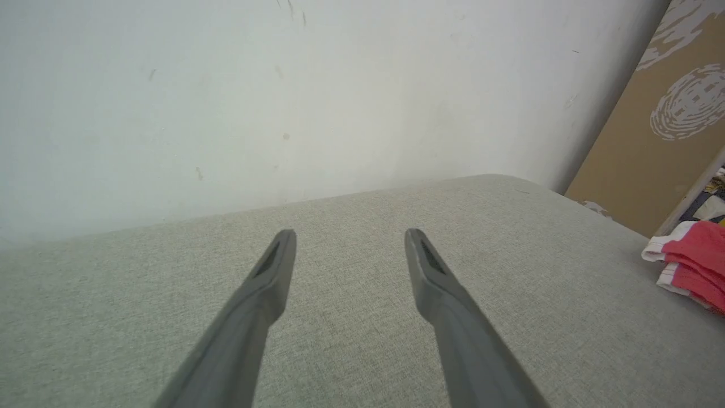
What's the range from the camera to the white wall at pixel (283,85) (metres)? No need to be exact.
0.38 metres
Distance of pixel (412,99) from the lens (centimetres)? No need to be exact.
49 centimetres
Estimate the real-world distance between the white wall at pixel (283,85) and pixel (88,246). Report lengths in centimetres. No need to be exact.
28 centimetres
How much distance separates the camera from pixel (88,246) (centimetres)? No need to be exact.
24 centimetres
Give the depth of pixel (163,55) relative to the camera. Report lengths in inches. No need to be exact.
12 inches
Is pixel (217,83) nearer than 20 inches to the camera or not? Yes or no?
yes
